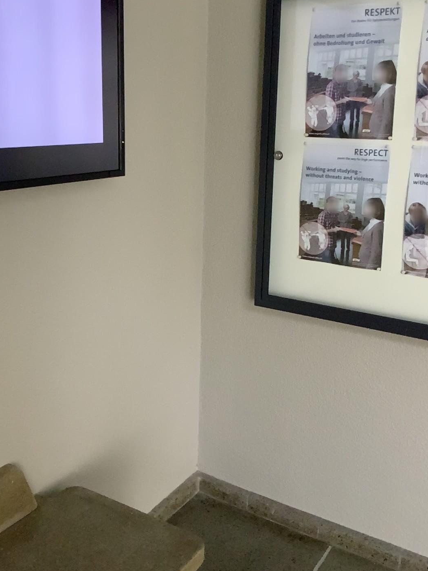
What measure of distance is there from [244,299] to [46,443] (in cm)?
91

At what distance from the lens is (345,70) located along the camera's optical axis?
2.10 metres

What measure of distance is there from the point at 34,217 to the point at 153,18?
790 millimetres

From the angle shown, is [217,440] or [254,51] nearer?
[254,51]

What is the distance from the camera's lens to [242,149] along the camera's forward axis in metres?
2.36

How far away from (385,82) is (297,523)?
1.64 meters

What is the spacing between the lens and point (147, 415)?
2442mm

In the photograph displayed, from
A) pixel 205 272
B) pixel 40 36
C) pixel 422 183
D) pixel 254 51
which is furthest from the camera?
pixel 205 272

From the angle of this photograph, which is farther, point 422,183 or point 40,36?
point 422,183

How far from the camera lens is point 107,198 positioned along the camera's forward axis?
2.04 meters

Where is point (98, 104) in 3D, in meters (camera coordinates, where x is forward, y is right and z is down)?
(1.79, -0.32, -0.51)

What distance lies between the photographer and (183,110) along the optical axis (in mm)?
2320

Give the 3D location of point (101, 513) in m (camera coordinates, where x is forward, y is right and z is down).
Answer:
(1.87, -0.32, 0.64)

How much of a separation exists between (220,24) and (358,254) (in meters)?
0.96

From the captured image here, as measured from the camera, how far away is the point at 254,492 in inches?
105

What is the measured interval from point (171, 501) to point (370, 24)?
6.37ft

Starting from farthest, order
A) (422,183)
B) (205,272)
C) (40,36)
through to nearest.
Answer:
(205,272) → (422,183) → (40,36)

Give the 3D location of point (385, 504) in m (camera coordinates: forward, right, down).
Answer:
(2.39, 0.61, 0.78)

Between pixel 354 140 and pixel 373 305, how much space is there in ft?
1.85

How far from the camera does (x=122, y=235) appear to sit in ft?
7.00

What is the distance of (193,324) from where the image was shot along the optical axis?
8.59 feet

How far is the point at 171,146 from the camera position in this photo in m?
2.29
